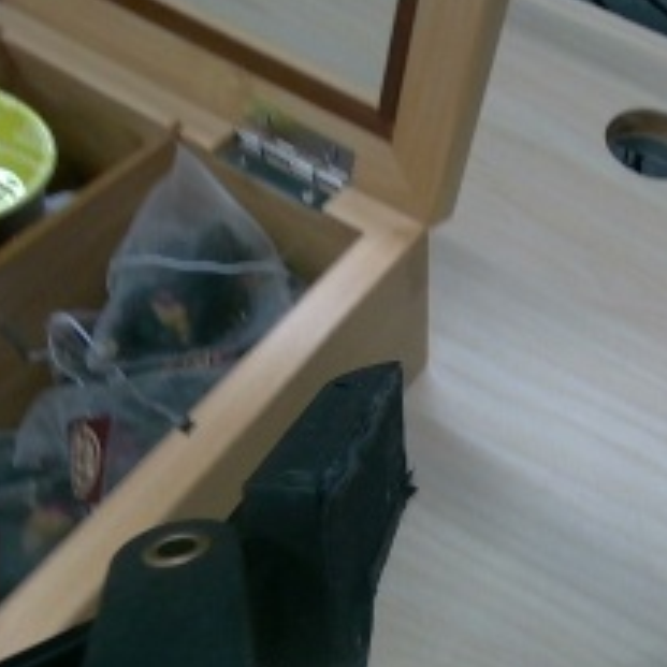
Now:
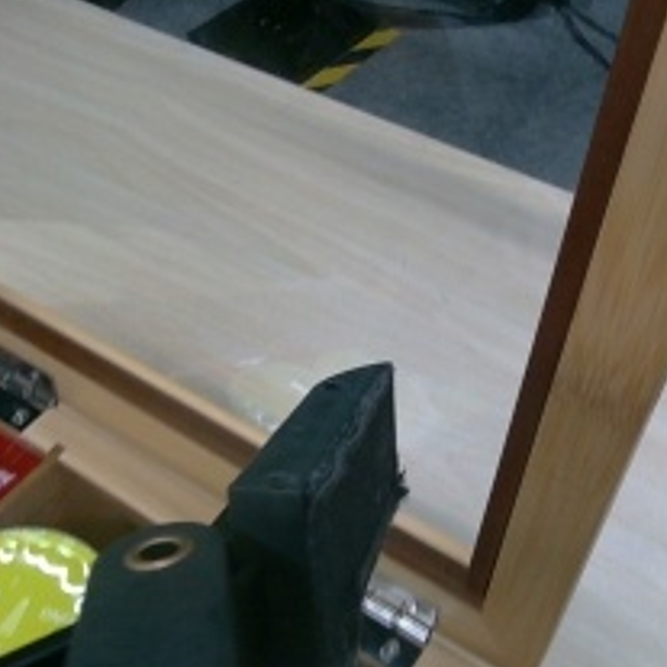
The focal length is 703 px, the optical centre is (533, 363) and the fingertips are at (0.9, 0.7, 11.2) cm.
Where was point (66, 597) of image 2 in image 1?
[5, 133]
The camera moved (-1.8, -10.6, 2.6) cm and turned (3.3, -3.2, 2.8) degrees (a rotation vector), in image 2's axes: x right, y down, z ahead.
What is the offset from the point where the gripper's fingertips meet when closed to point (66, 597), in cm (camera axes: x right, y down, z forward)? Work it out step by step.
Same point in image 1: (5, 133)
Lens distortion: small
Corrected for the turn = (5, 133) rotated by (-3.3, 3.2, -2.8) degrees = (63, 209)
Disparity in y = 209 - 597 = -388 px
Pixels from centre = 209 - 363 = -154 px
Depth = (focal length * move down - pixels from centre * move ahead) / disparity = (703 * (-10.6) - (-154) * 2.6) / (-388) = (-7451.8 - (-400.4)) / (-388) = -7051.4 / (-388) = 18.2 cm
Right of the camera: about -12.3 cm
Down from the camera: about 6.1 cm
From the fingertips = (right, down, depth) - fingertips = (-12.3, 6.1, 18.2) - (0.9, 0.7, 11.2) = (-13.2, 5.4, 7.0) cm
Between the fingers? no
